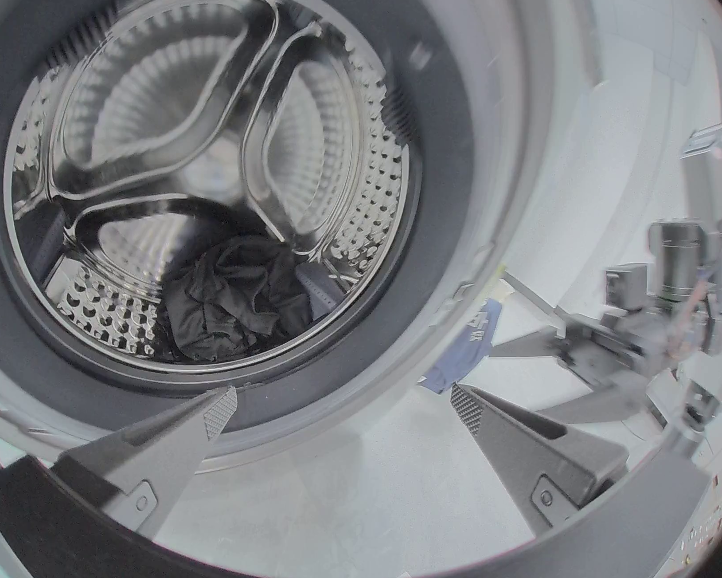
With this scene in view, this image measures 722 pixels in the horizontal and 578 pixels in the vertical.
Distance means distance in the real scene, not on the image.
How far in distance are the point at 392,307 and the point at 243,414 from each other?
170mm

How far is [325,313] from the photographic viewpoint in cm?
26.6

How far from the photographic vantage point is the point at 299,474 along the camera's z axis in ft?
1.29

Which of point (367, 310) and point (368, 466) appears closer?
point (367, 310)

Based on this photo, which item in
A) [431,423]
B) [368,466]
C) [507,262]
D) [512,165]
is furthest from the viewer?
[431,423]

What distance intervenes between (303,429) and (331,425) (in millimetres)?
39

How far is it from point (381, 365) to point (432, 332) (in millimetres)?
69

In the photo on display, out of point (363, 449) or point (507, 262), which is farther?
point (363, 449)

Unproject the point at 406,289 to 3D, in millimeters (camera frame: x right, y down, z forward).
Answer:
(38, 0, 196)

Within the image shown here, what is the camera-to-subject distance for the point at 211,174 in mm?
250

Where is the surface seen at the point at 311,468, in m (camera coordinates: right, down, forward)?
(-0.096, 0.380, 0.412)

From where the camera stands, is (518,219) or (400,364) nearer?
(518,219)

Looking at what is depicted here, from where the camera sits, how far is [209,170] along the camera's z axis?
0.25m

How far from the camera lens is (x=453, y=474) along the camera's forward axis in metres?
0.50

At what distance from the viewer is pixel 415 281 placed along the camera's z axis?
0.19m

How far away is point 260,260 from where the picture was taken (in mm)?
307

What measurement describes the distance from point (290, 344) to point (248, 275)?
12.0 cm

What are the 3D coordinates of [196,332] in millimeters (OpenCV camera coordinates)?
(-193, 55, 233)

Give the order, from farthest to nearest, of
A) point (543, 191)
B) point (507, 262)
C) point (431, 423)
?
point (431, 423)
point (507, 262)
point (543, 191)

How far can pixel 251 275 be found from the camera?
29.1 centimetres

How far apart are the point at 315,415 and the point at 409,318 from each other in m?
0.14

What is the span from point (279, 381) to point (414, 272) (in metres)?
0.17

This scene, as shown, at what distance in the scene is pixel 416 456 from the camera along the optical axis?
1.699 feet
